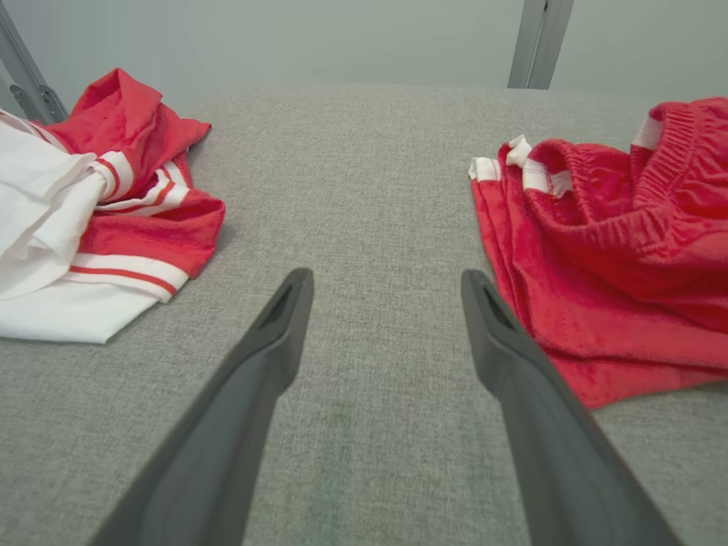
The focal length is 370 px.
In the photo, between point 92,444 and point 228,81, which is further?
point 228,81

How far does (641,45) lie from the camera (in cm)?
54.5

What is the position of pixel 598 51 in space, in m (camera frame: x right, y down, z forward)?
(0.377, -0.357, 0.561)

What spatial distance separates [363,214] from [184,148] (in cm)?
14.8

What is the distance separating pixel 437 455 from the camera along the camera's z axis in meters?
0.13

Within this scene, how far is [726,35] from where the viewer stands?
51.0 centimetres

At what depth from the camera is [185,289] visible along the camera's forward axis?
18.9cm

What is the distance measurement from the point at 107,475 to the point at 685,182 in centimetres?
26.6

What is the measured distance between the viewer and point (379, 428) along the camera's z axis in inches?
5.55

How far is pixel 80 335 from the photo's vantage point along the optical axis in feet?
0.56

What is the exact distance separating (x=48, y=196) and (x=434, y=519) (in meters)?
0.23

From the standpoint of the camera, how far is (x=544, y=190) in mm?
192

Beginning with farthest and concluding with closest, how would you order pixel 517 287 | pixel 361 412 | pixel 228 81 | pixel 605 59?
pixel 228 81
pixel 605 59
pixel 517 287
pixel 361 412

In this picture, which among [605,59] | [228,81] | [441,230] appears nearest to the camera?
[441,230]

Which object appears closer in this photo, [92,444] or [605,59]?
[92,444]

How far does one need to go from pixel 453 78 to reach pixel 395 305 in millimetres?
600

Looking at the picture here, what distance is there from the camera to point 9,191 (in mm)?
194

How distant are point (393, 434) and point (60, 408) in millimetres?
139

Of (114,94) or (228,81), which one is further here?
(228,81)

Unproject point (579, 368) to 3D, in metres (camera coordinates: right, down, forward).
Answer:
(0.082, 0.036, 0.138)

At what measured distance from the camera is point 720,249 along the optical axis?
123 millimetres

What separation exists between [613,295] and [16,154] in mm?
323

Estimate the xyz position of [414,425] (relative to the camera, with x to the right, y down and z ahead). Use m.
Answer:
(0.019, 0.057, 0.141)
